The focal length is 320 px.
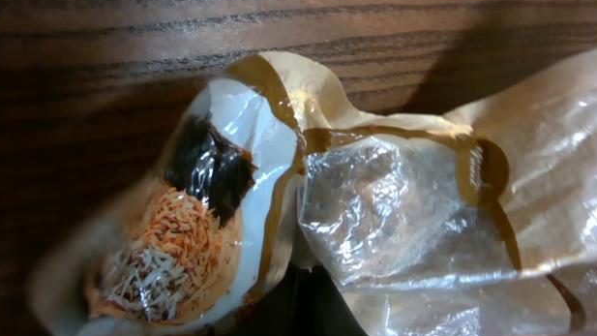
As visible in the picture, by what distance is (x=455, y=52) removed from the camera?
0.125m

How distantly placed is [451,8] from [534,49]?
0.071 metres

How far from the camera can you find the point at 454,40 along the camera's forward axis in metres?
0.123

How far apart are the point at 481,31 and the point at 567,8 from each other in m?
0.073

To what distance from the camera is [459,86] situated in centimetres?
13.2

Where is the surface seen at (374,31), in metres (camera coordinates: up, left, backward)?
(0.045, -0.025, -0.102)

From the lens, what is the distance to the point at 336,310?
65 millimetres

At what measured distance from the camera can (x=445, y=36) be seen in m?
0.120

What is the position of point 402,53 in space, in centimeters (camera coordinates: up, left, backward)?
(4.1, -3.7, -11.1)

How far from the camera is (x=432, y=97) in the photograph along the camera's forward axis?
126mm

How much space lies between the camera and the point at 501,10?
0.134 metres

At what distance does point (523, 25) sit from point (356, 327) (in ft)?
0.528

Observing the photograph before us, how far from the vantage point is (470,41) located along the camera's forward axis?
0.421 ft

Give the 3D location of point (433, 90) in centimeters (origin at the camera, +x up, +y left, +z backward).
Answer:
(3.1, -5.4, -12.5)

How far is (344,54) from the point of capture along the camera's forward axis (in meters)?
0.101

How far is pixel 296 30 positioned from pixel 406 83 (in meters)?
0.048

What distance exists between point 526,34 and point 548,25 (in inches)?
0.75
